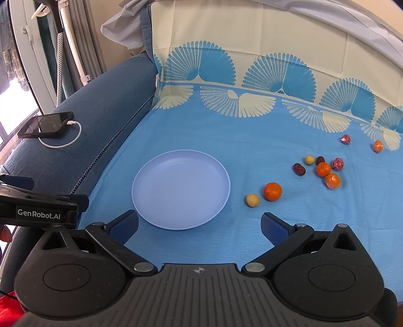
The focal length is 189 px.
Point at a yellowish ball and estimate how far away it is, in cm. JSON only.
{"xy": [252, 200], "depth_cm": 35.1}
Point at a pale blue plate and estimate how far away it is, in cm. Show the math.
Pixel: (181, 192)
Edge pixels: (131, 189), (230, 189)
Size in the image = 230 - 131 = 99 px
Physical size: about 20.1 cm
Depth = focal length * physical size / size in the image = 189 * 20.1 / 99 = 38.4 cm
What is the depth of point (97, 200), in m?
0.37
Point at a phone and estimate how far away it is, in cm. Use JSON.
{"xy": [46, 124], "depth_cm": 31.0}
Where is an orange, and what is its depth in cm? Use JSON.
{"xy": [272, 191], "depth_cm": 35.2}
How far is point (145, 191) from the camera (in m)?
0.39
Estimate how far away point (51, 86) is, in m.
0.76
